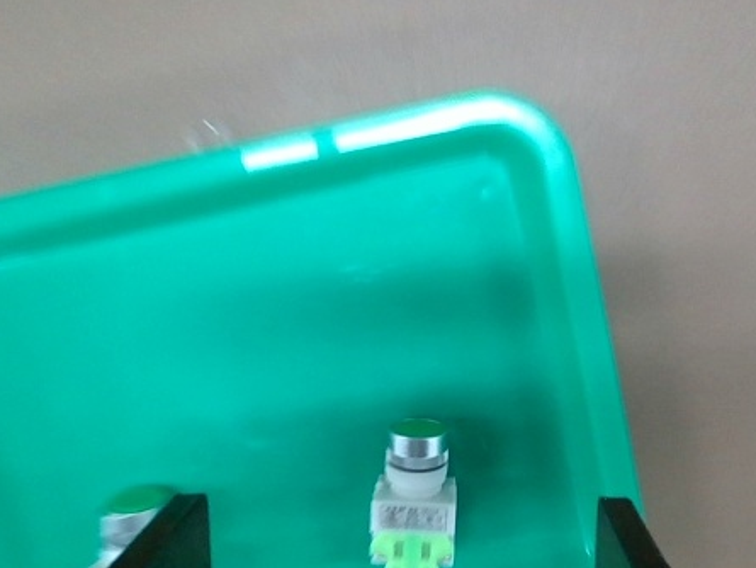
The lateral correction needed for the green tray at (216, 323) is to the left.
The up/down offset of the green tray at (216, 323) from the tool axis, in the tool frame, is 0.8 inches up.
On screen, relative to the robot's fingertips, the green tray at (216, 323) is higher.
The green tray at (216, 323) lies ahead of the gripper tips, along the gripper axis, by 5.6 inches.
